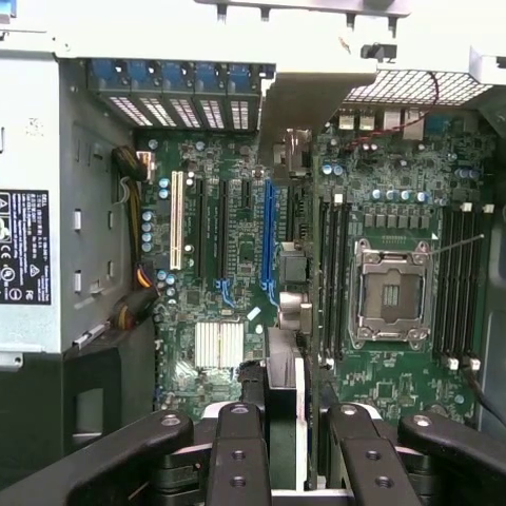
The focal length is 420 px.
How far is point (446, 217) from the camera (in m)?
0.378
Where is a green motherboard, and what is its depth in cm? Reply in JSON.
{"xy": [241, 274], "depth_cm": 37.9}
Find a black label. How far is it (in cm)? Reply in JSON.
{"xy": [3, 246], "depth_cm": 22.9}
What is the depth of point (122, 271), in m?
0.349
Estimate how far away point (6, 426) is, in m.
0.236
